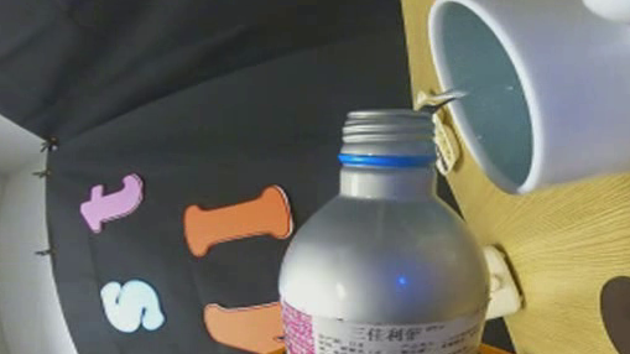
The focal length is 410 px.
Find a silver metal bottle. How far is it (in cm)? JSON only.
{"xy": [381, 271], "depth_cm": 9.8}
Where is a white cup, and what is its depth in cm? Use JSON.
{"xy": [618, 67], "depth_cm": 8.1}
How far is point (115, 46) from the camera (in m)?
0.712
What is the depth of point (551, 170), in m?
0.101
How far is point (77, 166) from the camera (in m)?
1.021
